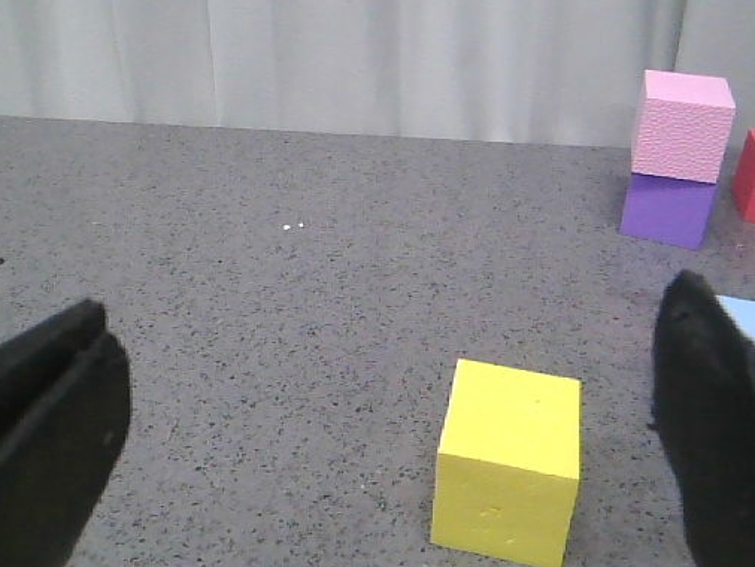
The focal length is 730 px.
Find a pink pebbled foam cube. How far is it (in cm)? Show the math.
Position in the image: (685, 114)
Opposite edges: (676, 178), (690, 75)
Size in pixels = sqrt((690 - 676)**2 + (178 - 75)**2) = 104 px
Actual size ~ 8.1 cm
Depth = focal length * actual size / size in pixels = 730 * 8.1 / 104 = 56.9 cm
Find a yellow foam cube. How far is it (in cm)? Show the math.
Position in the image: (509, 446)
Opposite edges: (490, 555), (528, 371)
Size in pixels = sqrt((528 - 490)**2 + (555 - 371)**2) = 188 px
Actual size ~ 8.4 cm
Depth = focal length * actual size / size in pixels = 730 * 8.4 / 188 = 32.6 cm
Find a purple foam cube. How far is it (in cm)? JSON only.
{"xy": [666, 208], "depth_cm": 56.2}
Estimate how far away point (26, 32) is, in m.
0.710
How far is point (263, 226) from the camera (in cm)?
58.2
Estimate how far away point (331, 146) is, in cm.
71.2
